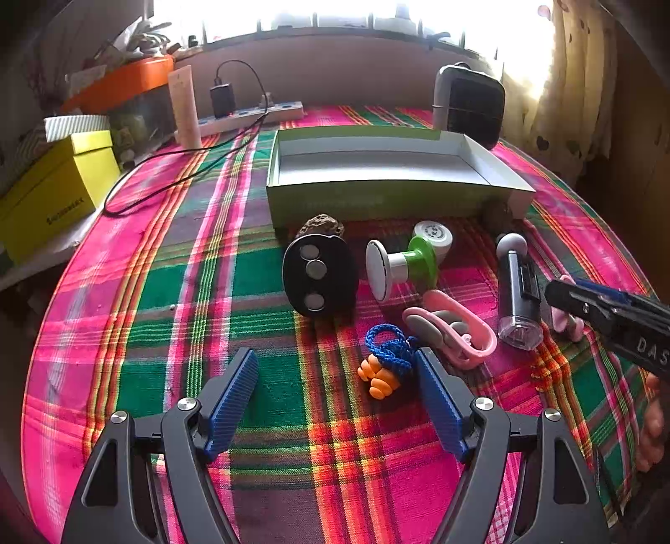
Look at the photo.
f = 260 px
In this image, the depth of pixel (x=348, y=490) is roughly 8.2 centimetres.
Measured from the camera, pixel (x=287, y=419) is 10.3 centimetres away.
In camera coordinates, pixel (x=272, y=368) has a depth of 11.9 centimetres.
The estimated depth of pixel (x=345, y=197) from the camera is 17.1 centimetres.
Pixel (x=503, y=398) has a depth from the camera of 10.4 centimetres.
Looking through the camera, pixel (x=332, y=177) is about 23.6 centimetres away.
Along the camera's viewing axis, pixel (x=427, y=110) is 55.8 centimetres out.
